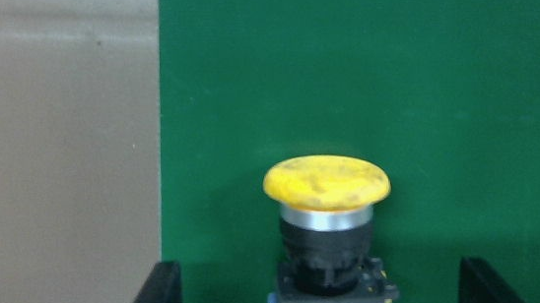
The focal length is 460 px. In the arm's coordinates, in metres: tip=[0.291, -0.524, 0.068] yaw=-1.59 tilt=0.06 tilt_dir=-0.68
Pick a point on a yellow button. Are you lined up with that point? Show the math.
Yellow button: at (322, 183)
Where the gripper would land: (318, 273)
Gap right in the picture ≈ 0.000 m
Gap up in the picture ≈ 0.035 m
Picture right, in the arm's axes = (cos(yaw), sin(yaw)) = (cos(-1.59), sin(-1.59)) = (-0.019, -1.000)
Picture up, in the arm's axes = (-sin(yaw), cos(yaw)) = (1.000, -0.019)
Move = gap right × picture right + gap up × picture up = 0.000 × (-0.019, -1.000) + 0.035 × (1.000, -0.019) = (0.035, -0.001) m
Goal = tip + move = (0.291, -0.524) + (0.035, -0.001) = (0.326, -0.525) m
Distance to move = √(0.035² + (-0.001)²) = 0.035 m
Lined up (within 0.02 m)? 0.035 ≥ 0.02, so no
